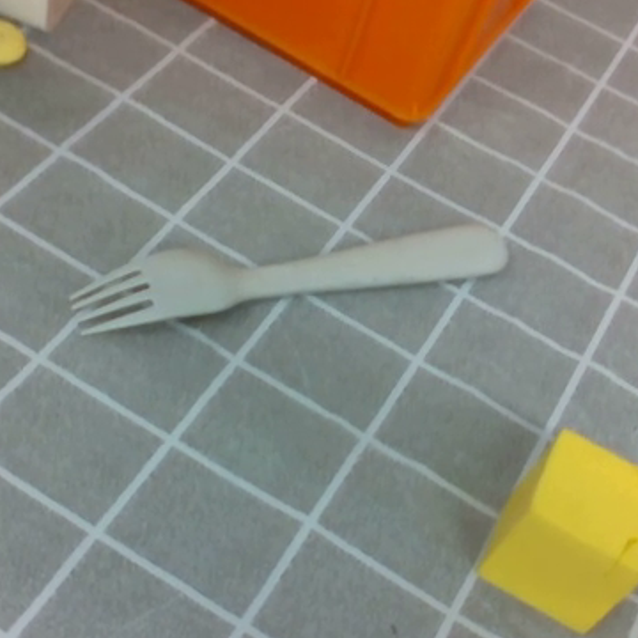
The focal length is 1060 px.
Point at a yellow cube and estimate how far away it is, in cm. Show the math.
Position in the image: (573, 529)
Edge pixels: (538, 609), (622, 459)
Size in the image = sqrt((622 - 538)**2 + (609 - 459)**2) = 172 px
Actual size ~ 4.9 cm
Distance = focal length * actual size / size in the image = 1060 * 4.9 / 172 = 30.2 cm
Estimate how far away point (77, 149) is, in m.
0.373
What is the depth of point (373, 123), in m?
0.414
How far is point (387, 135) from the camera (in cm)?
41.2
